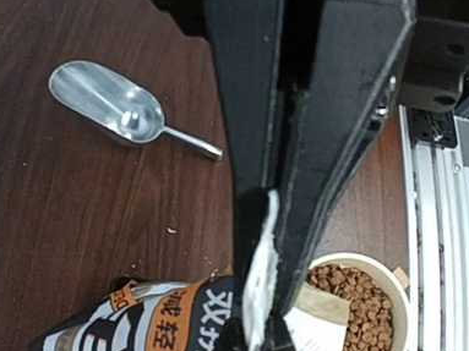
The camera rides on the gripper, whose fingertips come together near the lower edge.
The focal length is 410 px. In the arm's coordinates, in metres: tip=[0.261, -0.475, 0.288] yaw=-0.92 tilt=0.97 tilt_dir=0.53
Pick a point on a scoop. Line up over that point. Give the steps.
Scoop: pixel (87, 87)
Spot straight below the gripper: (198, 342)
Gap right in the picture ~ -0.118 m
Gap up in the picture ~ 0.209 m
Picture right, in the arm's axes = (cos(yaw), sin(yaw)) = (cos(-0.92), sin(-0.92)) = (0.606, -0.796)
Picture up, in the arm's axes = (-sin(yaw), cos(yaw)) = (0.796, 0.606)
Move = gap right * picture right + gap up * picture up = -0.118 * (0.606, -0.796) + 0.209 * (0.796, 0.606) = (0.095, 0.221) m
Goal = tip + move = (0.261, -0.475) + (0.095, 0.221) = (0.356, -0.254) m
Distance to move = sqrt(0.095**2 + 0.221**2) = 0.241 m
Lined up to begin with (within 0.02 m)? 0.241 >= 0.02, so no
